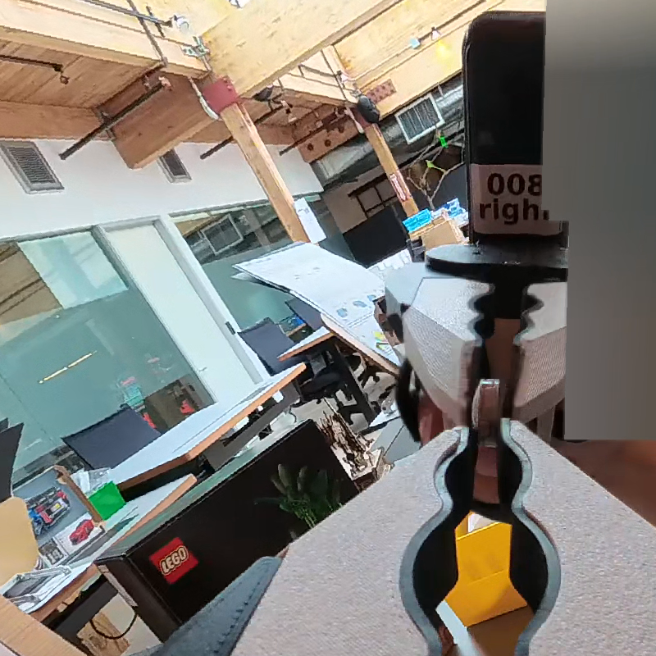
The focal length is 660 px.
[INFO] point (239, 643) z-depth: 8.0 centimeters.
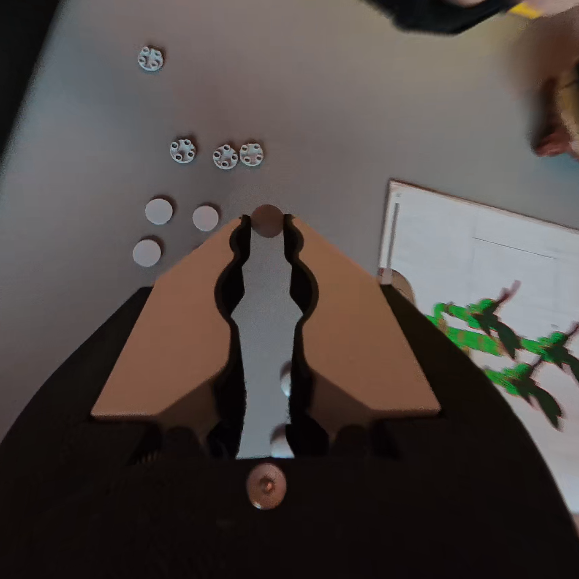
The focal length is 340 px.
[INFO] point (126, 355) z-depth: 7.6 centimeters.
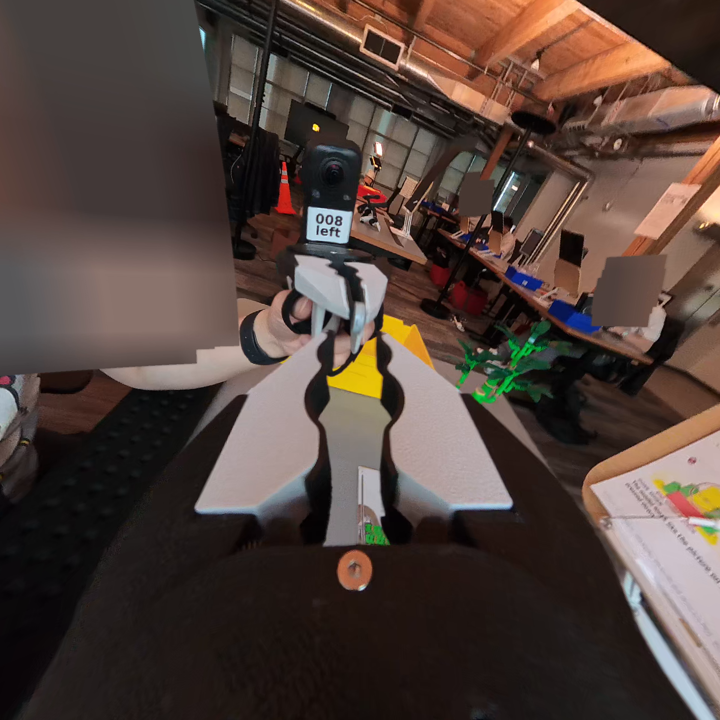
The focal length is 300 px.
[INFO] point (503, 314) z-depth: 328.5 centimeters.
